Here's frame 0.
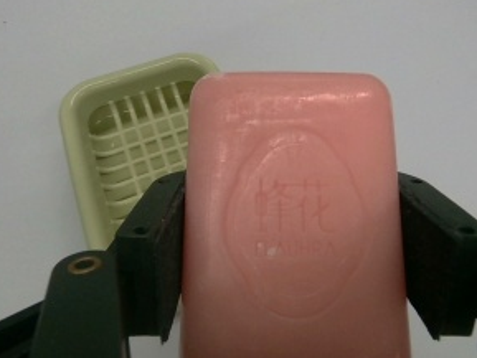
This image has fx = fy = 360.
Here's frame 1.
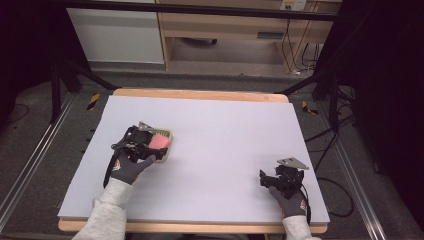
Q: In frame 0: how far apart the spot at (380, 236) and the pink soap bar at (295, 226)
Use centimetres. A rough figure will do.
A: 2 cm.
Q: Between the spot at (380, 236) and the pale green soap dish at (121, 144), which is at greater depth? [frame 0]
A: The pale green soap dish at (121, 144).
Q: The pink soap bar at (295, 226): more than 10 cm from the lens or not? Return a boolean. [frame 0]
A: False
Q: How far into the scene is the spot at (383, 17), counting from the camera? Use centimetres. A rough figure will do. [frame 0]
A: 24 cm.
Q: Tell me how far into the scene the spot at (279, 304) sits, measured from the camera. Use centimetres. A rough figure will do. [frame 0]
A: 7 cm.
